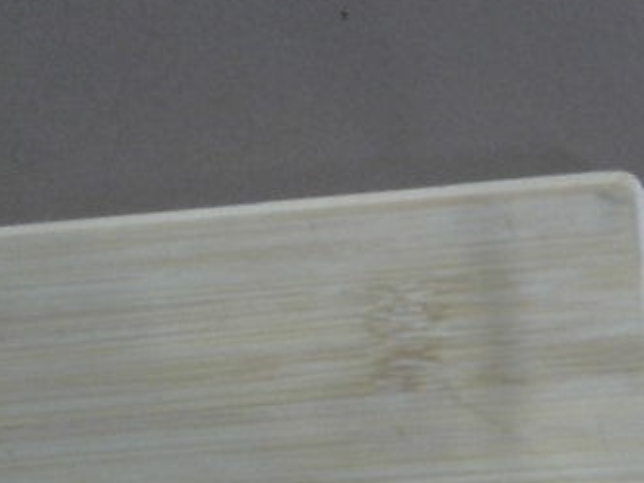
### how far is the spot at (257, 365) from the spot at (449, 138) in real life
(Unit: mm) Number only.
56

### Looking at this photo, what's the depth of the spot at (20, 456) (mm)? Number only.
162

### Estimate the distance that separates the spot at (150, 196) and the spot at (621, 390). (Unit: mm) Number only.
94

